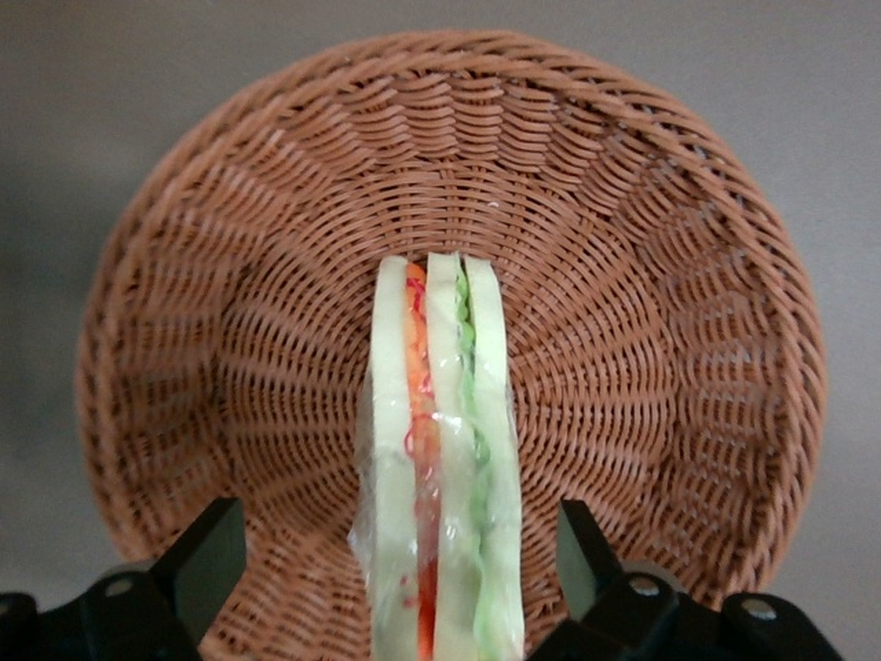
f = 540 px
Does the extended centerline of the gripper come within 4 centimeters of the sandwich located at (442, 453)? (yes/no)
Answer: Yes.
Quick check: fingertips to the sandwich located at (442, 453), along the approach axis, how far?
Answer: Roughly 1.3 centimeters.
